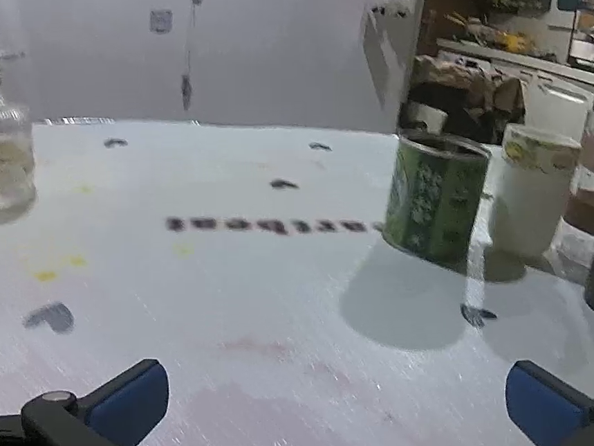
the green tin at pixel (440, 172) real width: 6.7cm.
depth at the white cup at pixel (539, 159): 36.6cm.
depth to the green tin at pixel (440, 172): 35.6cm.
